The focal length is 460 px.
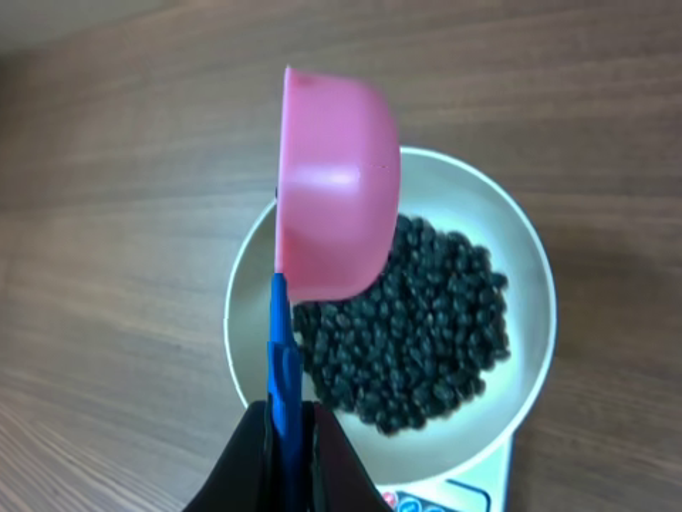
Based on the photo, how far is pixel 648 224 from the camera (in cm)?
28.3

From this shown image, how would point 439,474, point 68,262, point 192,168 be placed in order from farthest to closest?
point 68,262 → point 192,168 → point 439,474

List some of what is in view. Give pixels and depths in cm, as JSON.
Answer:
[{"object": "pink scoop", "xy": [333, 187], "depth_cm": 11.8}, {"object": "pellets", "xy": [425, 342], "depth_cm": 25.9}]

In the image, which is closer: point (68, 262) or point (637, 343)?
point (637, 343)

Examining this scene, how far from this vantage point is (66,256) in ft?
1.645

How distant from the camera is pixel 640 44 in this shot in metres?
0.309

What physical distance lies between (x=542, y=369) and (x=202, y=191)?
13.49 inches

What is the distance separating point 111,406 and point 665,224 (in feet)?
1.490

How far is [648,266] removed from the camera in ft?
0.911

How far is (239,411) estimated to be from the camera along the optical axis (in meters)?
0.360

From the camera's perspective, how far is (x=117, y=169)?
0.501 m

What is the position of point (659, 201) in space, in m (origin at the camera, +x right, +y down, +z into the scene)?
(0.182, -0.032, 0.283)

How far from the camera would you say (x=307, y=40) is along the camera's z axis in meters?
0.428

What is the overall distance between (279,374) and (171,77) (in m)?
0.506

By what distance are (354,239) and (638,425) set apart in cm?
22.8

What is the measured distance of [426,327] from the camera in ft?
0.852

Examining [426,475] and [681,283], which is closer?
[426,475]

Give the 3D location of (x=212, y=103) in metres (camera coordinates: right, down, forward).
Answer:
(-0.133, -0.157, 0.462)
